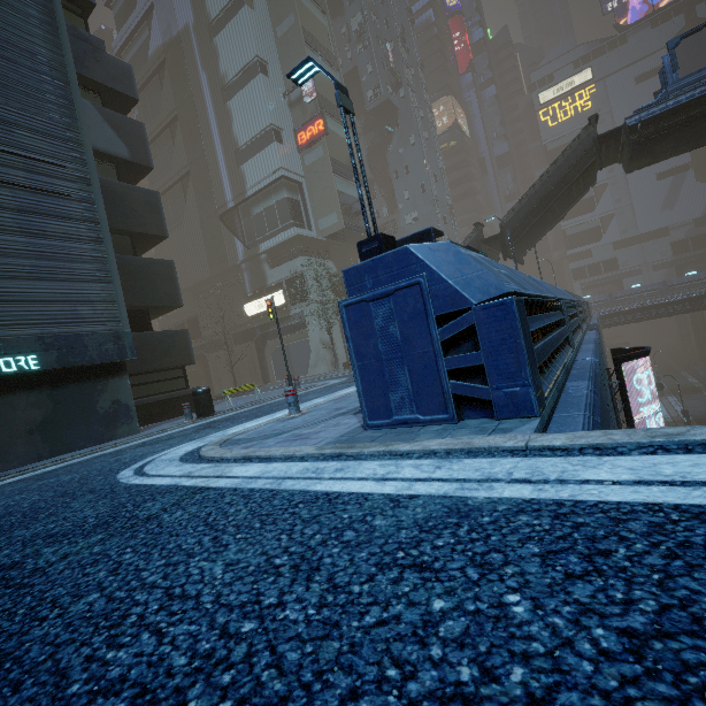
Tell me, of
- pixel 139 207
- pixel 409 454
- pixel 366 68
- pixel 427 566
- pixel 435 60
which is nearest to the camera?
pixel 427 566

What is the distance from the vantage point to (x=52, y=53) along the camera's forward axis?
1058cm

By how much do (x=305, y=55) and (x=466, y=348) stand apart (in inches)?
1534

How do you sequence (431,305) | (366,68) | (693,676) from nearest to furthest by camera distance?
1. (693,676)
2. (431,305)
3. (366,68)

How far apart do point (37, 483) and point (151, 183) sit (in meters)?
47.0

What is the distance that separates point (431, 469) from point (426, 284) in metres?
2.01

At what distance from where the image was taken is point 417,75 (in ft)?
165

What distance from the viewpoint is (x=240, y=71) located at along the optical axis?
33.0 metres

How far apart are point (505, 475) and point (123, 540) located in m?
2.67

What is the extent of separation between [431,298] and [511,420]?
146 centimetres

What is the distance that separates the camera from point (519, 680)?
0.98 meters

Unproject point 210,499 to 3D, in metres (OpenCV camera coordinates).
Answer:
(-1.21, 1.25, 3.15)

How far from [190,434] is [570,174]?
2231cm

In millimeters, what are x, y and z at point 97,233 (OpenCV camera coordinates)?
(-7356, -3421, 10672)

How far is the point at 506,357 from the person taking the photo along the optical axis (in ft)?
11.7

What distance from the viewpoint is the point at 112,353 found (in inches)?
410

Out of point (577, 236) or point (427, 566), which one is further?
point (577, 236)

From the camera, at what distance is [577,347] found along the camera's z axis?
9.42 m

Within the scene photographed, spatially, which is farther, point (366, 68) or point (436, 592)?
point (366, 68)

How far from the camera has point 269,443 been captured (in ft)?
16.8

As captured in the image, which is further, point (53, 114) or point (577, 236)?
point (577, 236)

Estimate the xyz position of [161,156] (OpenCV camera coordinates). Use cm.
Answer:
(-2149, -2202, 4161)

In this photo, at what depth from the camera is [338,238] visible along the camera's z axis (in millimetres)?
34740
